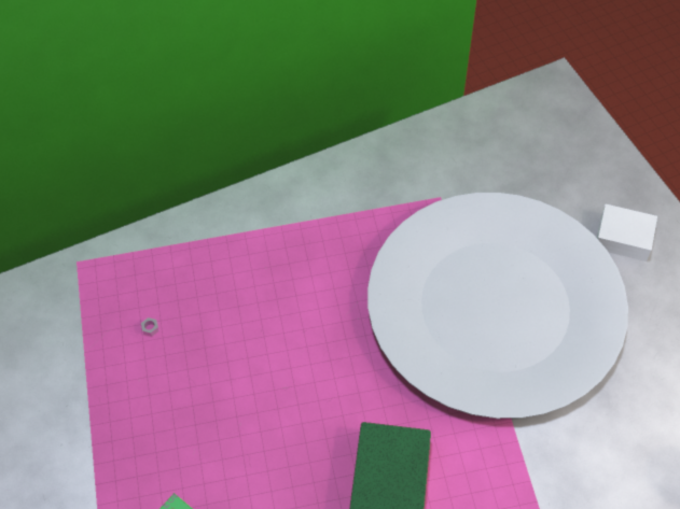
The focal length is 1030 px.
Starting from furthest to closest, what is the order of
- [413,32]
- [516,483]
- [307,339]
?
[413,32]
[307,339]
[516,483]

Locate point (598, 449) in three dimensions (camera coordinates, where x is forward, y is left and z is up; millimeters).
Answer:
(1000, -251, -190)

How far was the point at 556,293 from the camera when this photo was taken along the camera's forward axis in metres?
1.087

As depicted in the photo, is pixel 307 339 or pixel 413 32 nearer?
pixel 307 339

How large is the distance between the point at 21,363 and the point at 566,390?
55.3cm

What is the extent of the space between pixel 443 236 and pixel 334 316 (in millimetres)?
151

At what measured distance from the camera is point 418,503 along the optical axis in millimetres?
946

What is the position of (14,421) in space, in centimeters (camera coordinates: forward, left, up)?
(102.3, 32.3, -16.6)

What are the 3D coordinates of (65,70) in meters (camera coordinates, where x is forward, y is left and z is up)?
(1.227, 0.327, 0.219)

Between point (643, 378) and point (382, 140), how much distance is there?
1.317ft

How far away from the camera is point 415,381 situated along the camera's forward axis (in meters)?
1.018

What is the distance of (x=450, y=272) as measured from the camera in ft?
3.615

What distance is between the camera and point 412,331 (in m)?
1.058

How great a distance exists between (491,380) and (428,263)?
5.93 inches

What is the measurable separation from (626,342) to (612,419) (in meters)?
0.088

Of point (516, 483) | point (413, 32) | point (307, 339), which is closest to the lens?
point (516, 483)

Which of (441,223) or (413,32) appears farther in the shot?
(413,32)

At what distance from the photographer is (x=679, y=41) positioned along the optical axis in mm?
2457

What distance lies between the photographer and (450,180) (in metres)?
1.174

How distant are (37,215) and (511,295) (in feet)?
2.249

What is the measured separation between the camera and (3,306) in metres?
1.093

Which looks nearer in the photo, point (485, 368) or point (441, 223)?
point (485, 368)

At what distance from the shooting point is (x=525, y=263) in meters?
1.107
